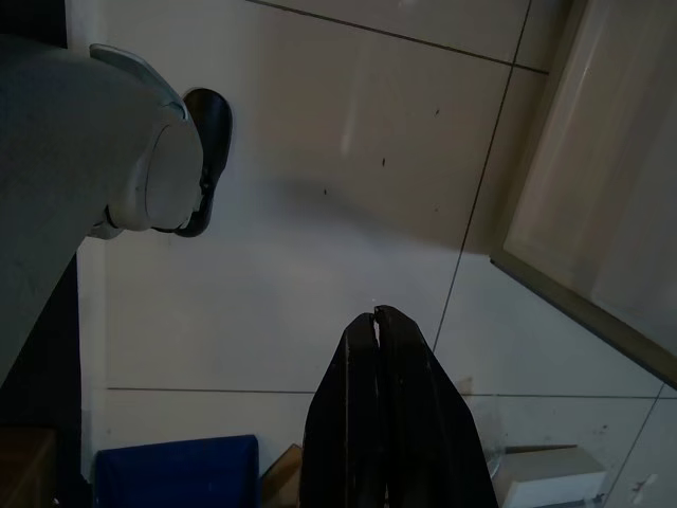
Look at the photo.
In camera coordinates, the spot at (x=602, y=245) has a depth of 45.5 centimetres.
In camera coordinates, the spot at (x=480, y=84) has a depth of 60.0 centimetres.
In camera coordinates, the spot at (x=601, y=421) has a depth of 87.6 centimetres.
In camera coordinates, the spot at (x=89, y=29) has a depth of 50.8 centimetres.
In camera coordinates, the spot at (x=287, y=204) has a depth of 62.1 centimetres.
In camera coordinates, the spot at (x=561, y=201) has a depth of 52.6 centimetres.
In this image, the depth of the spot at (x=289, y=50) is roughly 54.5 centimetres.
